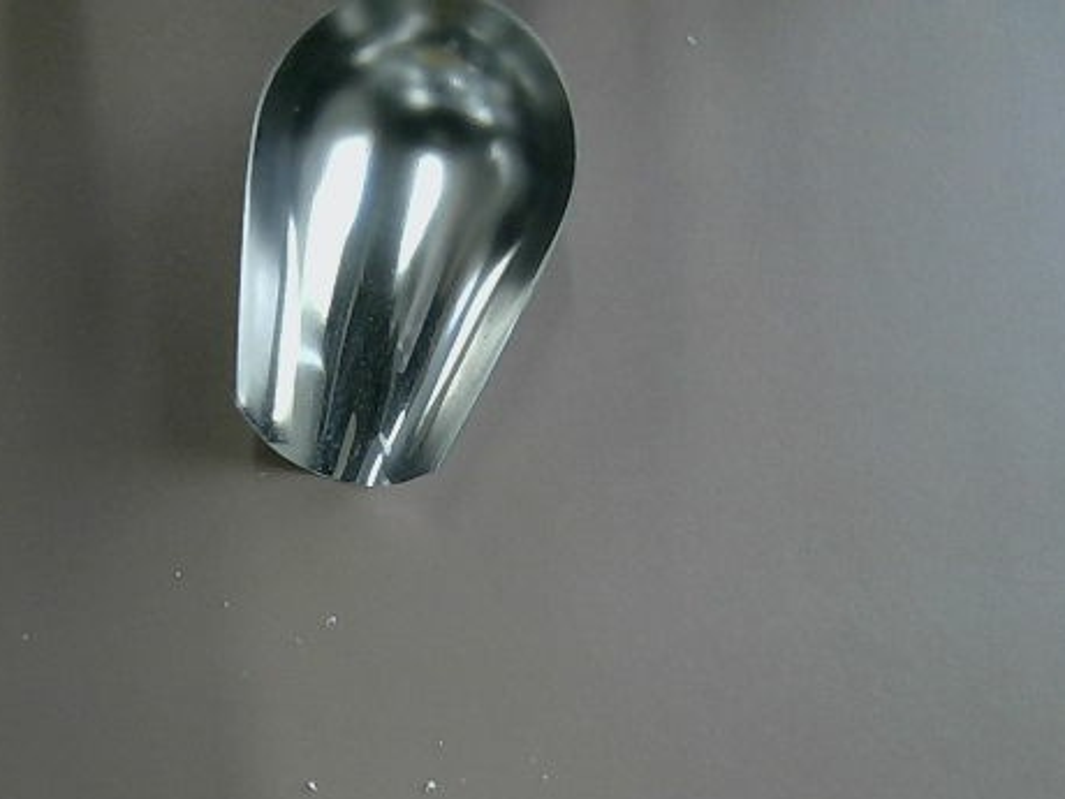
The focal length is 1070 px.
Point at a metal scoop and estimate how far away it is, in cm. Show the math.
Pixel: (394, 230)
Edge pixels: (241, 230), (552, 251)
Span in pixels = sqrt((552 - 241)**2 + (251 - 230)**2) = 312 px
Physical span ~ 9.4 cm
Depth = focal length * physical span / span in pixels = 1070 * 9.4 / 312 = 32.2 cm
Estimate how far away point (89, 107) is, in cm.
35.4
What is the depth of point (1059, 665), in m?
0.360
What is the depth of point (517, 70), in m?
0.316
